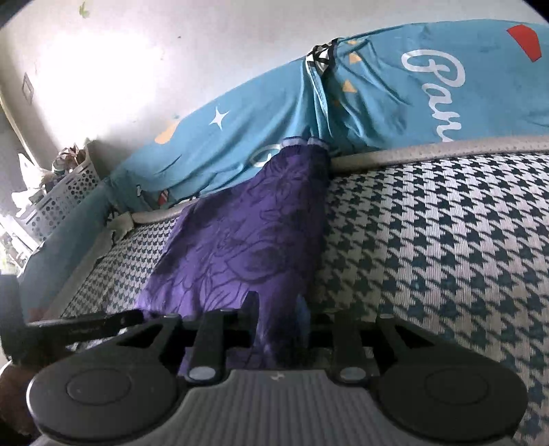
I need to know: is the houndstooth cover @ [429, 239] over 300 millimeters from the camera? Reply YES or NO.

NO

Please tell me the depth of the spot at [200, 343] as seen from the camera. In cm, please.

7.1 centimeters

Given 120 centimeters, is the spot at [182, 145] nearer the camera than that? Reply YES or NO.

YES

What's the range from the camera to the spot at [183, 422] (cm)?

4.0 centimeters

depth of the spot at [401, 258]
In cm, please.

19.8 centimeters

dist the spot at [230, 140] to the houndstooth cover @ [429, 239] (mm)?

355 millimeters

